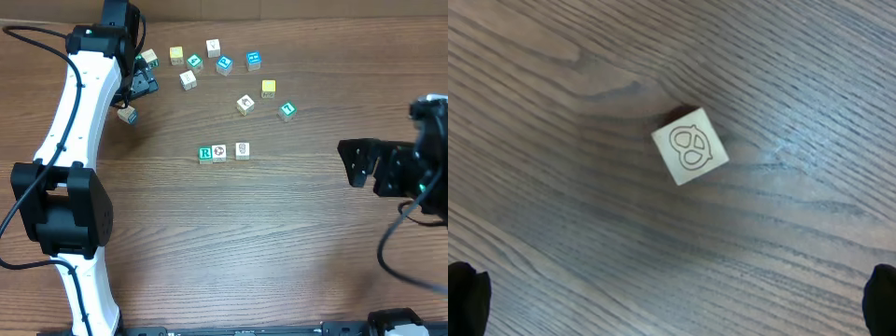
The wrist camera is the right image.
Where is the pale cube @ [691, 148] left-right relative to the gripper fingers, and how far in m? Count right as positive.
0.015
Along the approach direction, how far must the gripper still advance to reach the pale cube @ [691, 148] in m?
0.100
